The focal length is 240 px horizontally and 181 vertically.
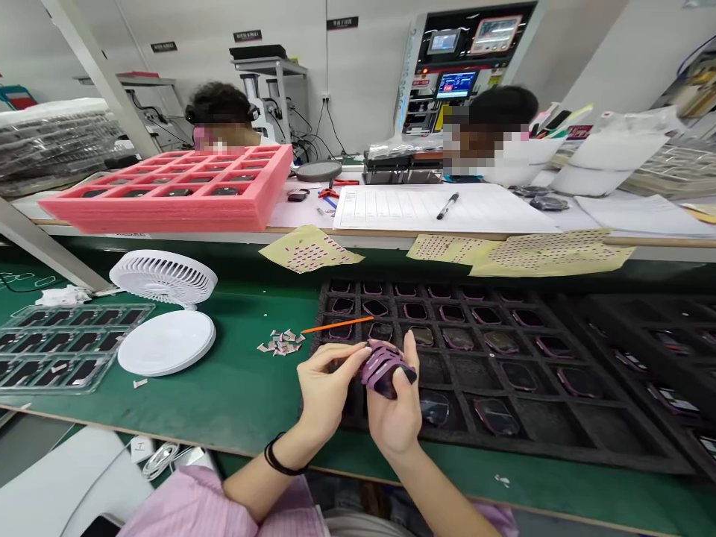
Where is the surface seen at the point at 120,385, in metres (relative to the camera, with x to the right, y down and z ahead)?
(-0.399, 0.264, 0.330)

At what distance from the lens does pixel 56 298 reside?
1.390ft

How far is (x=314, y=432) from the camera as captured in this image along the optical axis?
0.232 meters

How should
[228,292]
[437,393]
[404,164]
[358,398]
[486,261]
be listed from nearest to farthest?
[358,398] < [437,393] < [486,261] < [404,164] < [228,292]

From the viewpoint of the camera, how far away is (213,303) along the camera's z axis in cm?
50.5

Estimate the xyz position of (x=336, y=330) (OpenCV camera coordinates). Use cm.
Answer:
(-4.1, 15.3, 44.0)

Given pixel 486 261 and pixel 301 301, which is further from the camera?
pixel 301 301

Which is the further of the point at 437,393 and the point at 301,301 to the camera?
the point at 301,301

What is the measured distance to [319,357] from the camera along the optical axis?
0.272m

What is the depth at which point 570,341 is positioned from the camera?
1.551 feet

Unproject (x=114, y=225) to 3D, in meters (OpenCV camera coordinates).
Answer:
(-0.368, -0.088, 0.297)

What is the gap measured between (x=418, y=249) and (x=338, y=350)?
238 mm

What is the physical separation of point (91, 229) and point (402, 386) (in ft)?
1.718

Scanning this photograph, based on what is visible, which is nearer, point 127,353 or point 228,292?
point 127,353

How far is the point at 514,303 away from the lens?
546 mm

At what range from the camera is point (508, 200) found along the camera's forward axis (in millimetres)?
456

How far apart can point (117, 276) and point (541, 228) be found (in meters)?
0.641

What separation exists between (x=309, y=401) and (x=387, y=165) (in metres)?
0.556

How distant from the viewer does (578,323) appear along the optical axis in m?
0.511

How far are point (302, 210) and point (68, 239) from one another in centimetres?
98.8

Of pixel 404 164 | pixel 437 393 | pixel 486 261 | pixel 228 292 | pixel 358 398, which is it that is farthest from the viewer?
pixel 228 292

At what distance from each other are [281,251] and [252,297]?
218 mm

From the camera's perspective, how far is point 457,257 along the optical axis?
0.416m
